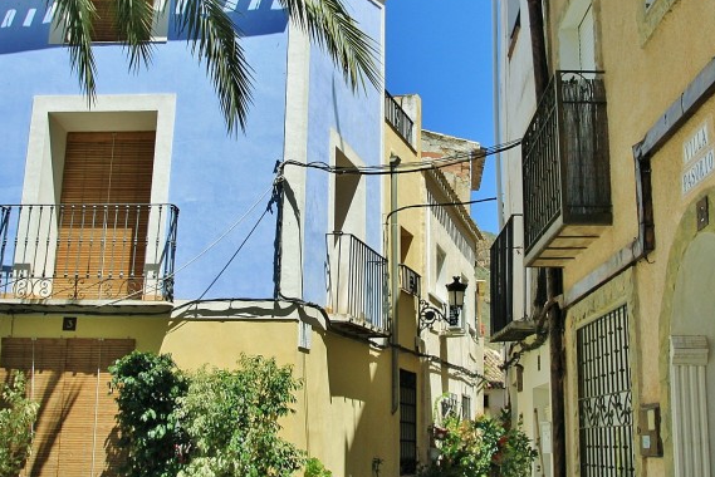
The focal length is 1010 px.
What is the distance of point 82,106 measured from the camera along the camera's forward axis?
13.9 metres

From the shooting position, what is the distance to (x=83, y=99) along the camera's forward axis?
13.9 meters

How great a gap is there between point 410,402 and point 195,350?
7.07 metres

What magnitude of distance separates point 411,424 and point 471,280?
32.3 ft

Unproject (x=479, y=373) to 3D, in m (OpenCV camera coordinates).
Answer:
(3.22, 3.55, 26.79)

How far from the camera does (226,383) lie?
11834 mm

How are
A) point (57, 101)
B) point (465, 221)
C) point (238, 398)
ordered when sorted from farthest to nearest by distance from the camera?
point (465, 221)
point (57, 101)
point (238, 398)

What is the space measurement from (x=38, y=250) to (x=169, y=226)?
1884 mm

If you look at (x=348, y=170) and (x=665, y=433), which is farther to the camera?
(x=348, y=170)

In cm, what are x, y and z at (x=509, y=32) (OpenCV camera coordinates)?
(218, -296, 1421)

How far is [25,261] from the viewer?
13588 millimetres

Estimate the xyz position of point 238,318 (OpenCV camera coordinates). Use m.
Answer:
(-1.51, 1.00, 12.88)

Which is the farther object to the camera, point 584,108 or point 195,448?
point 195,448

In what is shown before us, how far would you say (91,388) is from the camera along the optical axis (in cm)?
1304

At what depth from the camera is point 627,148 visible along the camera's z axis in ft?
23.7

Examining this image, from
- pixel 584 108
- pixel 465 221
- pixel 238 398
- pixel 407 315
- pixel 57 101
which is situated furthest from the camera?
pixel 465 221

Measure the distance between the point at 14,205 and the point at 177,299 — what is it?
264 cm

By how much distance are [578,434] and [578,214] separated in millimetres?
2245

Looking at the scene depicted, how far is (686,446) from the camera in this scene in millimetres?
6110

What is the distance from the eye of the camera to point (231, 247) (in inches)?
519

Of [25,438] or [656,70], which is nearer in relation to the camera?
[656,70]

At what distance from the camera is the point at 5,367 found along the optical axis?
43.6 feet

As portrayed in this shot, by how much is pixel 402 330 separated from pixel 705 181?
43.3 ft
